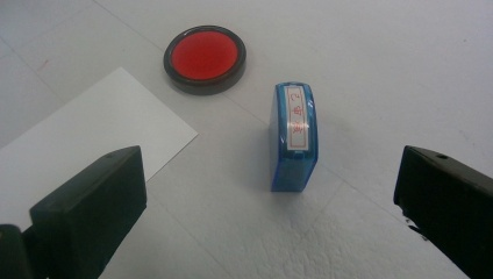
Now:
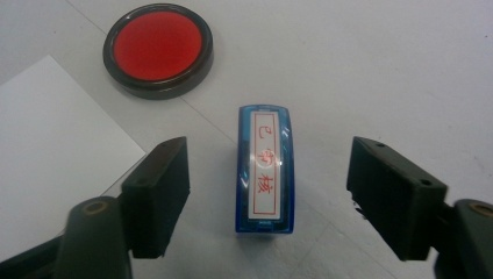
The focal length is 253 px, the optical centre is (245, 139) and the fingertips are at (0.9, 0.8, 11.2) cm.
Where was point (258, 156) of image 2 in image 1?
[291, 111]
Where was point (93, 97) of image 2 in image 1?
[155, 94]
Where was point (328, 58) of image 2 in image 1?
[336, 61]
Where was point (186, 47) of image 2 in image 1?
[226, 55]
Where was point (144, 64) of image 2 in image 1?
[195, 68]
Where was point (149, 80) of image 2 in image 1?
[199, 80]
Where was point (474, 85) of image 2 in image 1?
[457, 78]
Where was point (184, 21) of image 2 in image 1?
[224, 38]
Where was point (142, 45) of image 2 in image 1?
[193, 55]
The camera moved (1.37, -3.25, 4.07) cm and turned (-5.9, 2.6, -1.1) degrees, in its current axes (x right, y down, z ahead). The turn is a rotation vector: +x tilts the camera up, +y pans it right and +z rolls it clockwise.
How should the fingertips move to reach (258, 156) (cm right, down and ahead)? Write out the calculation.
In image 1: (291, 111)
Lens distortion: small
With the camera's turn undone = (291, 111) rotated by (5.9, -2.6, 1.1) degrees = (281, 85)
Shift in y = 85 - 156 = -71 px
Pixels from centre = 85 - 139 = -54 px
Depth = (focal length * move down - pixels from centre * move ahead) / shift = (253 * (-3.25) - (-54) * 4.07) / (-71) = (-822.25 - (-219.78)) / (-71) = -602.47 / (-71) = 8.5 cm
Right of the camera = (x - centre x) * depth / focal length = (258 - 245) * 8.5 / 253 = 0.4 cm
Down from the camera = (y - centre y) * depth / focal length = (156 - 139) * 8.5 / 253 = 0.6 cm
From the fingertips = (right, down, depth) - fingertips = (0.4, 0.6, 8.5) - (0.9, 0.8, 11.2) = (-0.5, -0.2, -2.7) cm
Between the fingers? maybe
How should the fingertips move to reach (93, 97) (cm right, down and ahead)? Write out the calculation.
In image 1: (155, 94)
Lens distortion: small
With the camera's turn undone = (155, 94) rotated by (5.9, -2.6, 1.1) degrees = (141, 64)
Shift in x = 141 - 93 = 48 px
Pixels from centre = 141 - 245 = -104 px
Depth = (focal length * move right - pixels from centre * move ahead) / shift = (253 * 1.37 - (-104) * 4.07) / 48 = (346.61 - (-423.28)) / 48 = 769.89 / 48 = 16.0 cm
Right of the camera = (x - centre x) * depth / focal length = (93 - 245) * 16.0 / 253 = -9.6 cm
Down from the camera = (y - centre y) * depth / focal length = (97 - 139) * 16.0 / 253 = -2.7 cm
From the fingertips = (right, down, depth) - fingertips = (-9.6, -2.7, 16.0) - (0.9, 0.8, 11.2) = (-10.5, -3.5, 4.8) cm
Between the fingers? no
